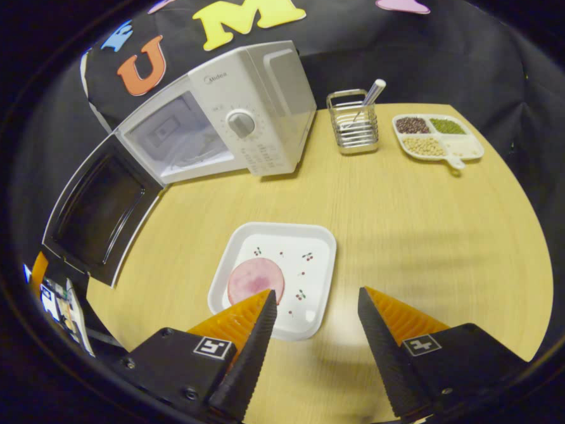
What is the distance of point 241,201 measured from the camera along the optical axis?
358 mm

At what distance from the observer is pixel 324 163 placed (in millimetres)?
354

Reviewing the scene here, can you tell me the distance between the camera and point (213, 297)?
240mm

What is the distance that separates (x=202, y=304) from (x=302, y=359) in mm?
165

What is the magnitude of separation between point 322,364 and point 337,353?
2.1cm

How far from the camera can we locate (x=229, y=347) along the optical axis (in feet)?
0.22

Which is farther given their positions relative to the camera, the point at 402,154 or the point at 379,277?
the point at 402,154

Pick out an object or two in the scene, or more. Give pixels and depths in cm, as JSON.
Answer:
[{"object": "utensil", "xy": [354, 126], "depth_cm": 36.6}, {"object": "white microwave", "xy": [256, 94], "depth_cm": 22.6}, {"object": "white square plate", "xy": [314, 274], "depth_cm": 22.7}]

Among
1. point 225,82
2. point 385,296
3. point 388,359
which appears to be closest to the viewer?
point 388,359

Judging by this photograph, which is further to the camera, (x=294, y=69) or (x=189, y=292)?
(x=294, y=69)

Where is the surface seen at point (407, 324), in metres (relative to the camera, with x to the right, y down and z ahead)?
(0.064, 0.068, 0.076)

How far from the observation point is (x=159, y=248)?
374mm

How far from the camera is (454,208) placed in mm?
200

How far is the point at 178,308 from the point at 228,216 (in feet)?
0.67

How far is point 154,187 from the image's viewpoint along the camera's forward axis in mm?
475

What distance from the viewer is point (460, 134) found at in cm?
25.4

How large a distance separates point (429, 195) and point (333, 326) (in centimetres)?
23.2

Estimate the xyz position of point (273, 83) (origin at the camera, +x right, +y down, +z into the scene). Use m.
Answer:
(-0.020, -0.217, 0.246)
